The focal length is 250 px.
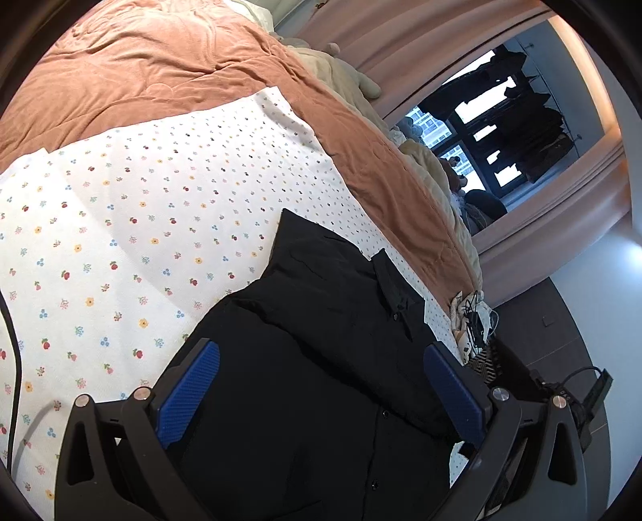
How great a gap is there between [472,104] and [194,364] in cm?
250.2

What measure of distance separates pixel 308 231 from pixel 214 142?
207 millimetres

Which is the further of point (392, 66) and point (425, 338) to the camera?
point (392, 66)

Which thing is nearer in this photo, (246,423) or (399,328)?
(246,423)

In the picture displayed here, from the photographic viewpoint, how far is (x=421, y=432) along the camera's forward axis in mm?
320

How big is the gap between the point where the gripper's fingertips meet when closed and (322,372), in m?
0.146

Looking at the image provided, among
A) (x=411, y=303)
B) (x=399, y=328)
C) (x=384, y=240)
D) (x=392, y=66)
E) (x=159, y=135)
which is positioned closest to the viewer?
(x=159, y=135)

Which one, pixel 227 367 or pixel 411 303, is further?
pixel 411 303

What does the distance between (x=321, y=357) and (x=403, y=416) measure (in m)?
0.181

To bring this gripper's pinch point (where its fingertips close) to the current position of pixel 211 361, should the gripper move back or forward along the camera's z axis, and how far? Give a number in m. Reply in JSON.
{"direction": "back", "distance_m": 0.029}

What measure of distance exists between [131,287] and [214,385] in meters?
0.100

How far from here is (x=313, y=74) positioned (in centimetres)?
55.5

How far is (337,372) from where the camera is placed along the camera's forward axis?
268 millimetres

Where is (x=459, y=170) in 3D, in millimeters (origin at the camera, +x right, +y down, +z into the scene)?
(1339, -968, 1943)

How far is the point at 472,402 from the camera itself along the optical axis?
6.4 centimetres

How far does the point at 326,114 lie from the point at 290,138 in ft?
0.458

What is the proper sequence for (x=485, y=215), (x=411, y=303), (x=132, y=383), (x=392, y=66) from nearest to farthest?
(x=132, y=383) < (x=411, y=303) < (x=392, y=66) < (x=485, y=215)

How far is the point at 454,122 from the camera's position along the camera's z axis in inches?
66.62

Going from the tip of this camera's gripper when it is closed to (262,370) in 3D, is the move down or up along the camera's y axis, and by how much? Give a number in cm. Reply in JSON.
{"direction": "down", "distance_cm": 5.0}

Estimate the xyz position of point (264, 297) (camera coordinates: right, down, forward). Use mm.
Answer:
(-51, 25, 235)

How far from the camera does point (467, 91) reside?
115.2 cm

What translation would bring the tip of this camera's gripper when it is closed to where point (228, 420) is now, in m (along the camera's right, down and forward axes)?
(-0.066, 0.075, 0.021)

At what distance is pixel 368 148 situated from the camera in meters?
0.587

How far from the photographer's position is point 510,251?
4.436ft

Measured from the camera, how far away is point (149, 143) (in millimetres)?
228

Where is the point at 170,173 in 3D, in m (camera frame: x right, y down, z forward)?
(-0.173, -0.115, 0.238)

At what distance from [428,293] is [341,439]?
566 millimetres
